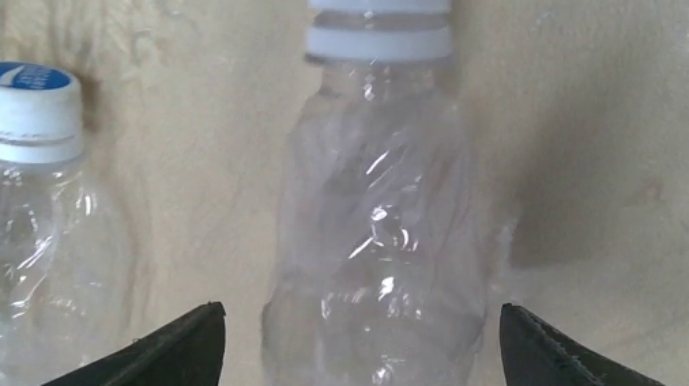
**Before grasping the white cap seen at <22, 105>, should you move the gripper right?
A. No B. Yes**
A. No

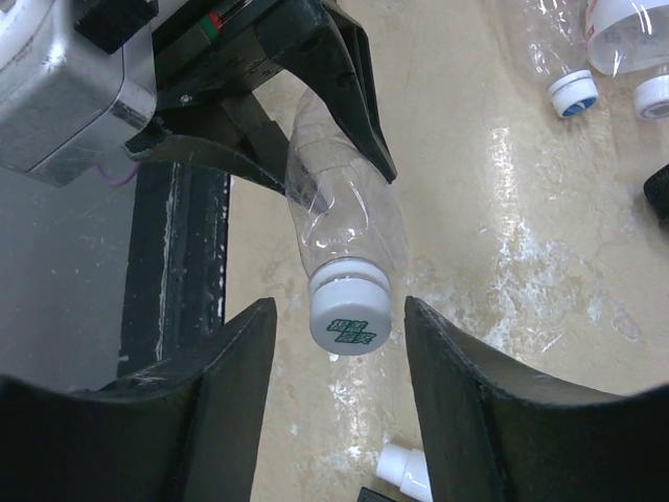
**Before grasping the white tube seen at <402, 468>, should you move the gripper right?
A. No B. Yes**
B. Yes

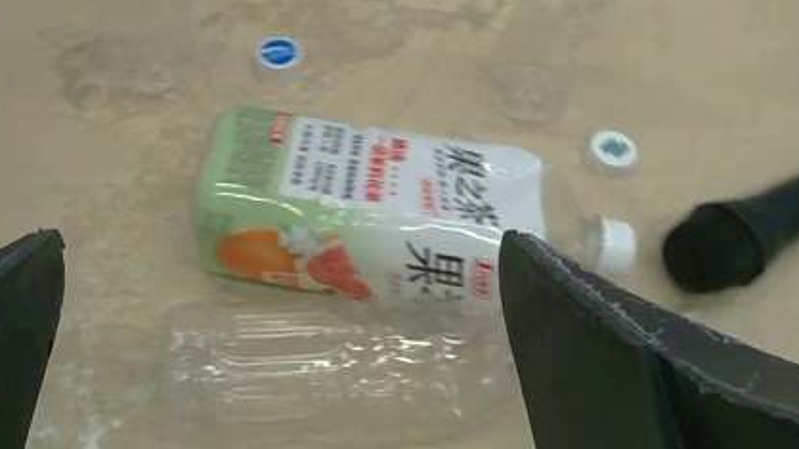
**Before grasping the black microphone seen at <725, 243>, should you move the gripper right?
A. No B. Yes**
B. Yes

